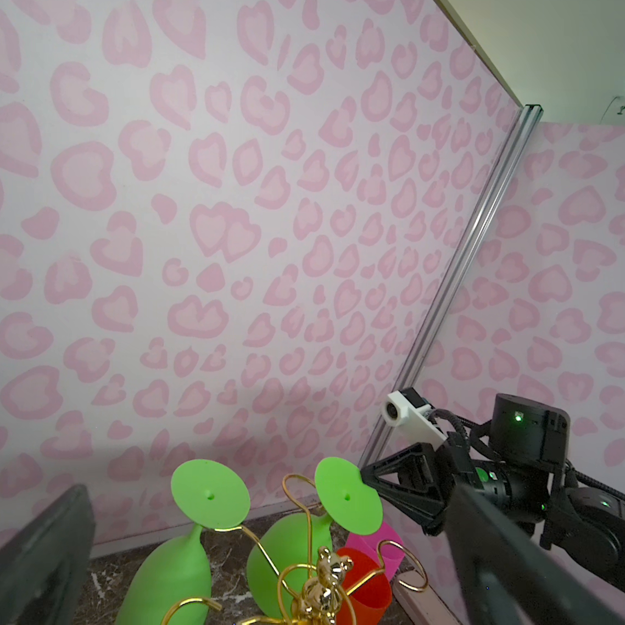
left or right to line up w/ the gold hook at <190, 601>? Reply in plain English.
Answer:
I'd say left.
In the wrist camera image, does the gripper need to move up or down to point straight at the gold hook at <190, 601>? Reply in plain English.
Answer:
Needs to go down.
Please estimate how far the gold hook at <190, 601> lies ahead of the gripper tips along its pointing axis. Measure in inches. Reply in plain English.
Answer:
Approximately 4.7 inches.
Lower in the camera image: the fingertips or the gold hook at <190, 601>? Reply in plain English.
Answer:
The gold hook at <190, 601> is lower in the camera image.
